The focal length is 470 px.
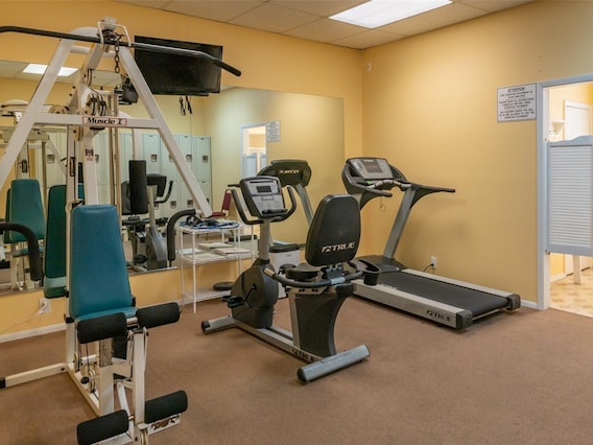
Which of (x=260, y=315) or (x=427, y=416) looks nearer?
(x=427, y=416)

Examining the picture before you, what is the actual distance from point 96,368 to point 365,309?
2636mm

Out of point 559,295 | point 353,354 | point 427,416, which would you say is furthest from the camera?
point 559,295

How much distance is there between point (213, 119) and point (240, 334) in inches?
93.3

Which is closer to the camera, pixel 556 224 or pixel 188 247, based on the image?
pixel 556 224

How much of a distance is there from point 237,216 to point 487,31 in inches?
126

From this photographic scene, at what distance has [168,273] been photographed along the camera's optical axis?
474 cm

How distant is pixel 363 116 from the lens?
6118mm

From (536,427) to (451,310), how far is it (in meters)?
1.47

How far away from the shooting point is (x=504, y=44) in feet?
14.8

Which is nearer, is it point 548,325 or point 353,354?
point 353,354

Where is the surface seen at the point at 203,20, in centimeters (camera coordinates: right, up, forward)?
(-92, 199, 468)

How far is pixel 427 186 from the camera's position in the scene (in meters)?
5.00

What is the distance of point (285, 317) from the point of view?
4.42 meters

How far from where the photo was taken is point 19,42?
12.5 feet

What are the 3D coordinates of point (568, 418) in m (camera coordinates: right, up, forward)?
(1.47, -1.06, 2.53)

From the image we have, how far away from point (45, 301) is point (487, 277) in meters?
4.12

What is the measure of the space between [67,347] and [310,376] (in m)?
1.62

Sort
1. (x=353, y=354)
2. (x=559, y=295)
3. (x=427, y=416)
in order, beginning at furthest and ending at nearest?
(x=559, y=295) → (x=353, y=354) → (x=427, y=416)

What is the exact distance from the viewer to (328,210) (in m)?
2.97

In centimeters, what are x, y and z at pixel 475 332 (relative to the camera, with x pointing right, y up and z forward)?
(147, -90, 386)

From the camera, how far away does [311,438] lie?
7.90 feet

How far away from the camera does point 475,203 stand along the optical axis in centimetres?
485
